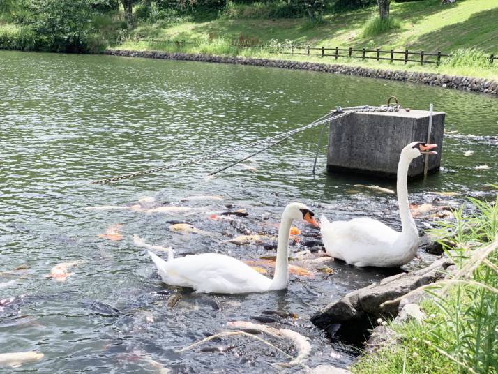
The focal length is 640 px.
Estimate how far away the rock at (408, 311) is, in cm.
689.8
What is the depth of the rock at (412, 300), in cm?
746.9
